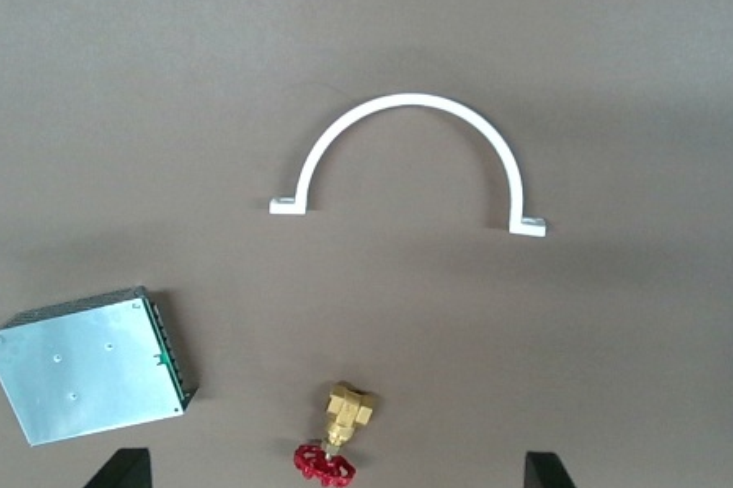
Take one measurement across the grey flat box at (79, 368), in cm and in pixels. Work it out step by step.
Real span: about 13.5 cm
Edge pixels: (2, 386), (170, 348)
Span in pixels = sqrt((170 - 2)^2 + (386 - 348)^2) = 172 px
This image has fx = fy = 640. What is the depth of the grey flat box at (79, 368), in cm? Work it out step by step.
Depth = focal length * real span / span in pixels = 640 * 13.5 / 172 = 50.2 cm
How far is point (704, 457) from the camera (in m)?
0.531
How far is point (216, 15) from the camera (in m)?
0.437
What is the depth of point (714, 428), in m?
0.523
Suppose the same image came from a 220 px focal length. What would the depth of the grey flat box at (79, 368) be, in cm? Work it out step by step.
Depth = focal length * real span / span in pixels = 220 * 13.5 / 172 = 17.3 cm
